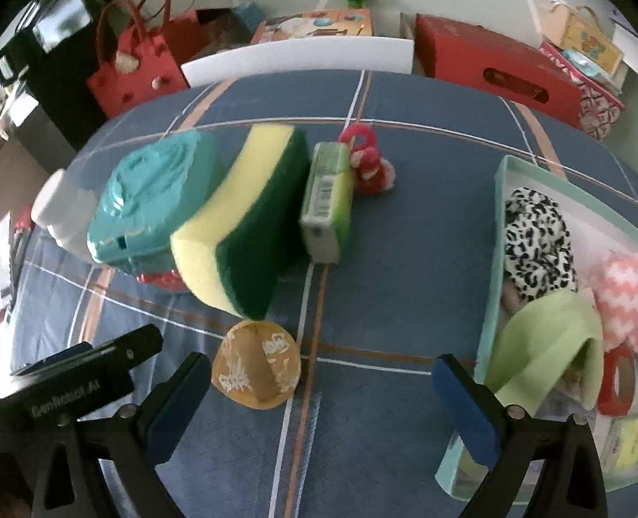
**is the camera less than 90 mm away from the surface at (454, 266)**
nope

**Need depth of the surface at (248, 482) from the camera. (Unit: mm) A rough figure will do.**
114 mm

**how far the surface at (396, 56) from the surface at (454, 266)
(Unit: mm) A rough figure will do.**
350 mm

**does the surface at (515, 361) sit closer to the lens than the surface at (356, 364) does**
yep

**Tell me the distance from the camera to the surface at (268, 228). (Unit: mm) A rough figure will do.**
124 mm

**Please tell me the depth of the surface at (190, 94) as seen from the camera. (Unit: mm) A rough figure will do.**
338 mm

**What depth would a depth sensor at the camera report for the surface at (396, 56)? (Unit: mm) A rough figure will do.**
307 mm

